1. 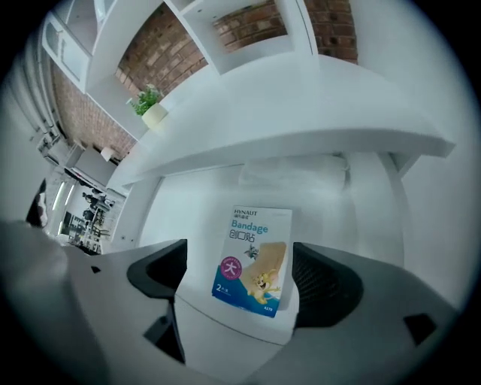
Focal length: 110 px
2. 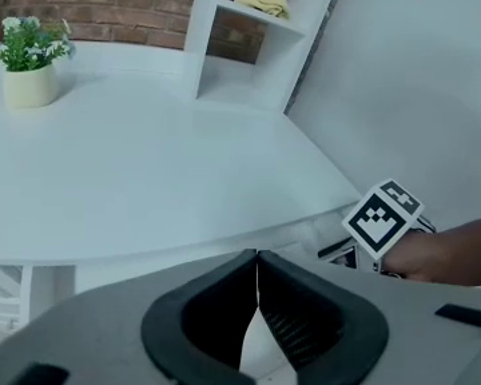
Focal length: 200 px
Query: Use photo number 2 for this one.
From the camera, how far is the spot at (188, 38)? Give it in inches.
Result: about 18.7 inches
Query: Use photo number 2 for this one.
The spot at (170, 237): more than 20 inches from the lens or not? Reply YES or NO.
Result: NO
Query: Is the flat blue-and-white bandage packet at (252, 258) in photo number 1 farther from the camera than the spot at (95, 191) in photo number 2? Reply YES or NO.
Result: NO
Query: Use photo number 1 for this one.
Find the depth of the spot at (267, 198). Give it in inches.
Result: about 6.7 inches
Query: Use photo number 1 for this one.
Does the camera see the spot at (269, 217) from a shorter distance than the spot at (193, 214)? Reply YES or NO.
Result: YES
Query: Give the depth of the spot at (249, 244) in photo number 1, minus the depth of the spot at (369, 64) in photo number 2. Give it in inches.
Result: -17.0 inches
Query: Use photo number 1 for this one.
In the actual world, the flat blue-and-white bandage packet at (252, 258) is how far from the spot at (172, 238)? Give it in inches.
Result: about 7.8 inches
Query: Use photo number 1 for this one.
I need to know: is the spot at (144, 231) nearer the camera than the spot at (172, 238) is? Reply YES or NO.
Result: NO
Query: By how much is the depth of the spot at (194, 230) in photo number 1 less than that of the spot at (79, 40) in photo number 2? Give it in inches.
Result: 9.2 inches
